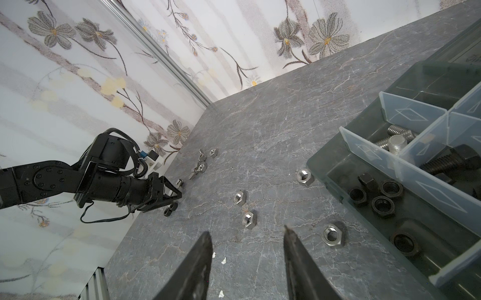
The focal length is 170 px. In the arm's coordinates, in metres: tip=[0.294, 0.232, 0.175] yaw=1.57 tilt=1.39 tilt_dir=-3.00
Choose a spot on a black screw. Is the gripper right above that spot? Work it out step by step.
Black screw: pixel (448, 160)
Where the gripper would land: (341, 294)
Gap right in the picture ≈ 0.148 m
Gap up in the picture ≈ 0.080 m
Picture right, in the arm's axes = (cos(yaw), sin(yaw)) = (cos(1.57), sin(1.57)) = (0.001, 1.000)
Picture up, in the arm's axes = (-sin(yaw), cos(yaw)) = (-1.000, 0.001)
Move = gap right × picture right + gap up × picture up = 0.148 × (0.001, 1.000) + 0.080 × (-1.000, 0.001) = (-0.080, 0.148) m
New position = tip + move = (0.294, 0.232) + (-0.080, 0.148) = (0.214, 0.380) m
Length of the move = √((-0.080)² + 0.148²) = 0.168 m
Lined up (within 0.02 m)? 0.168 ≥ 0.02, so no
